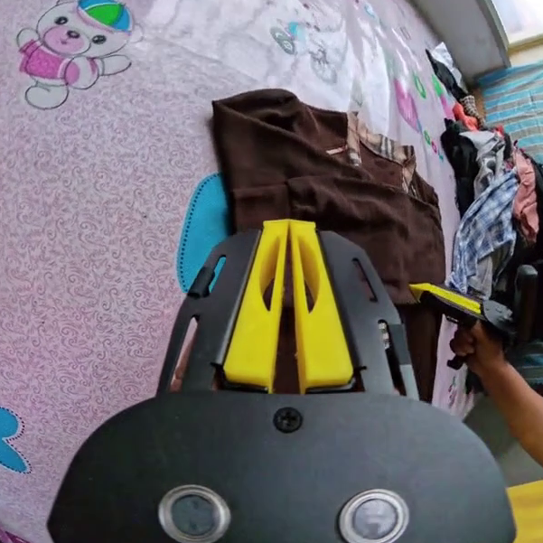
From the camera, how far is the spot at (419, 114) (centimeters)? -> 55.1 cm
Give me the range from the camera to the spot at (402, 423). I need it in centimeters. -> 4.9 cm
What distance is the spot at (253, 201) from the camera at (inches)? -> 9.2 in
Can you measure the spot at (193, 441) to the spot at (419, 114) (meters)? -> 0.818 m
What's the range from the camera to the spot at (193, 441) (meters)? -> 0.049 m
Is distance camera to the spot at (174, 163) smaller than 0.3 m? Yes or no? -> yes
